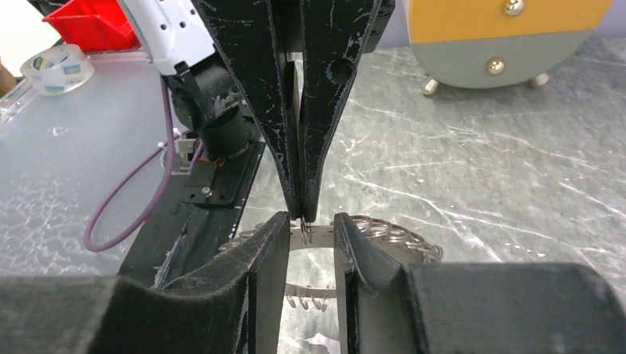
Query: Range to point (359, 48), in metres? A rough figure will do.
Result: 0.10
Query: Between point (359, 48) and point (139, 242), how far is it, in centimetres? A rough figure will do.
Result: 39
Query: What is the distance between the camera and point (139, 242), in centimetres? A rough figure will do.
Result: 41
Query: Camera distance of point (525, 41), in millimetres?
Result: 417
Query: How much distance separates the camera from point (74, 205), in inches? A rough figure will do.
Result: 18
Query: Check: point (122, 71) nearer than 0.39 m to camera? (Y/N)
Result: N.
